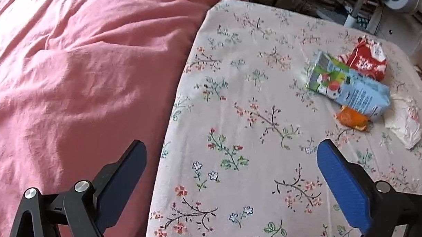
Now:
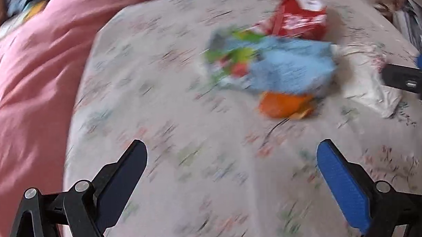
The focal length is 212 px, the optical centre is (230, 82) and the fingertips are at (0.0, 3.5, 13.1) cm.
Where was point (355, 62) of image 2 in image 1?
[398, 106]
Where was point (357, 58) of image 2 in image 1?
[400, 103]
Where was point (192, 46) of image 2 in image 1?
[291, 55]
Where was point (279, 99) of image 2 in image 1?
[350, 114]
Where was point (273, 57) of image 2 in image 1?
[355, 84]
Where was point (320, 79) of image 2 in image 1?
[378, 108]
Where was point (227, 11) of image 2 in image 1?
[316, 36]
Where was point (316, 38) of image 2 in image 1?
[379, 81]
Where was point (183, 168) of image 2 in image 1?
[284, 141]
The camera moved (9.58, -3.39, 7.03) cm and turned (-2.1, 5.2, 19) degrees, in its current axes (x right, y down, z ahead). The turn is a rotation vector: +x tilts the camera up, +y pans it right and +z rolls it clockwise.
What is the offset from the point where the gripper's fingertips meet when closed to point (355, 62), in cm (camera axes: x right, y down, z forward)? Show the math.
Same point in image 1: (398, 106)
Lens distortion: too large to triangulate
Depth ≈ 20.2 cm
Right of the camera ≈ 13.6 cm
Down from the camera ≈ -2.2 cm
Offset = (right, down, depth) − fingertips = (13.6, -2.2, 20.2) − (0.0, 3.5, 13.1) = (13.6, -5.7, 7.1) cm
Would the fingertips close on that exact spot? no
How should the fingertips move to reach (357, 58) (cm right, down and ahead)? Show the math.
Same point in image 1: (400, 103)
Lens distortion: too large to triangulate
Depth ≈ 20.3 cm
Right of the camera ≈ 14.0 cm
Down from the camera ≈ -2.7 cm
Offset = (right, down, depth) − fingertips = (14.0, -2.7, 20.3) − (0.0, 3.5, 13.1) = (14.0, -6.2, 7.2) cm
Would the fingertips close on that exact spot? no
